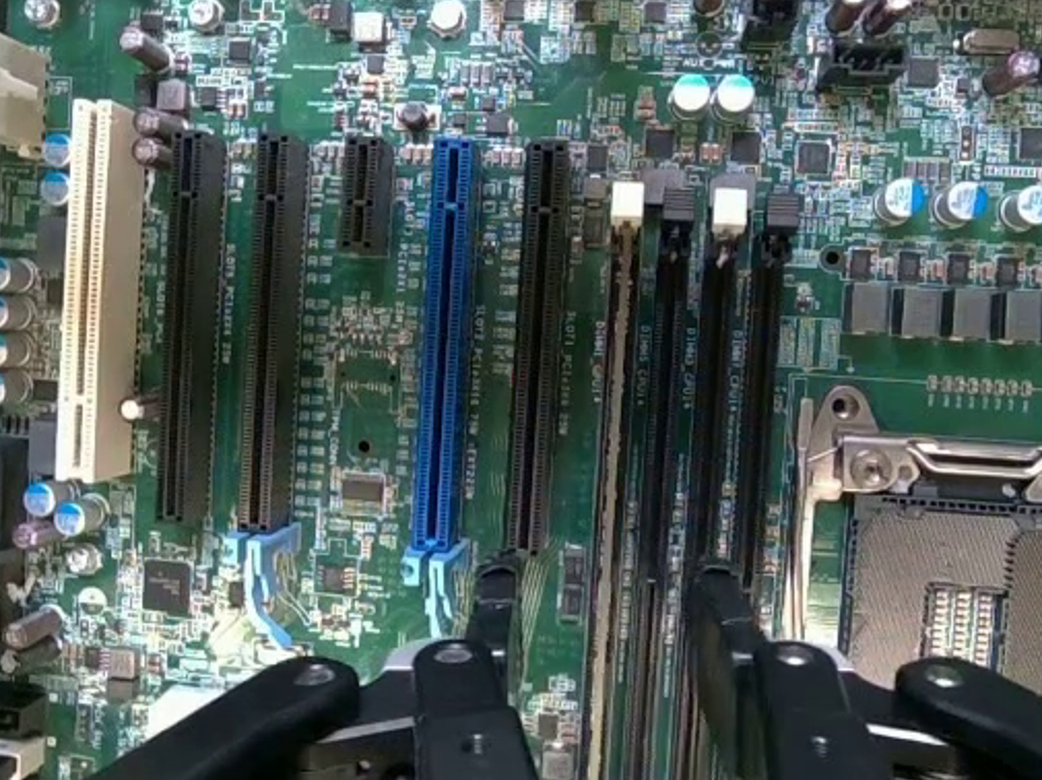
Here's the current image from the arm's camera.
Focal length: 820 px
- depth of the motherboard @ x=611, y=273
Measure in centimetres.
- It's about 17.3 centimetres away.
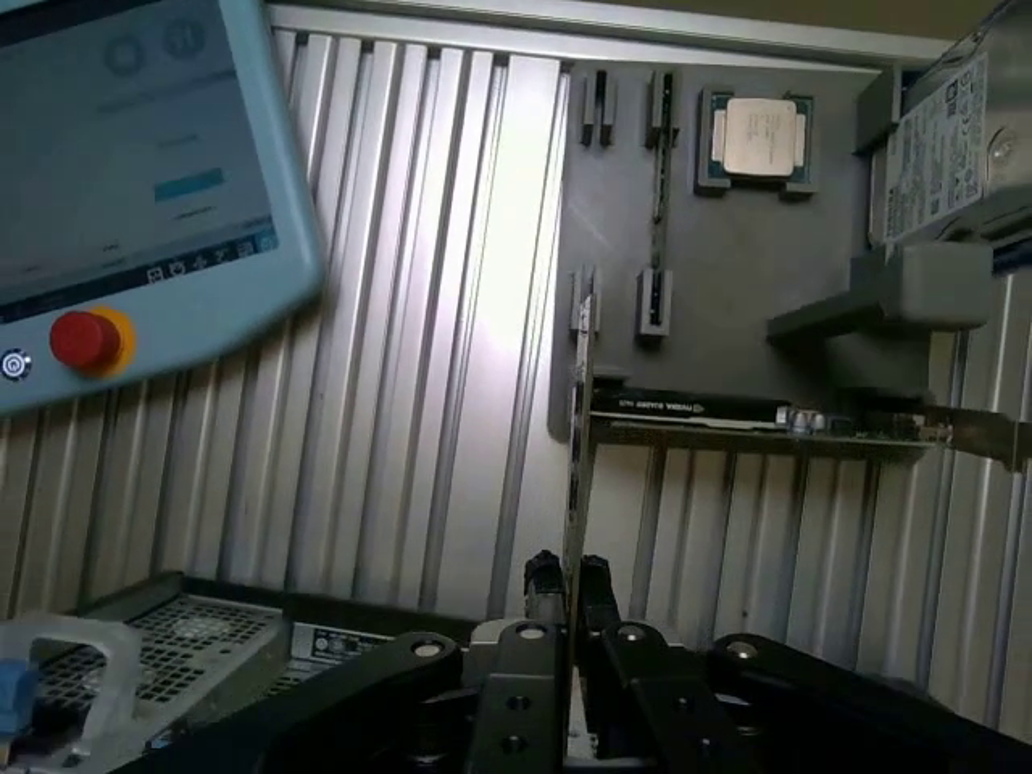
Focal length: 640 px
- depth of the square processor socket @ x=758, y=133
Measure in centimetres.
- It's about 33.5 centimetres away.
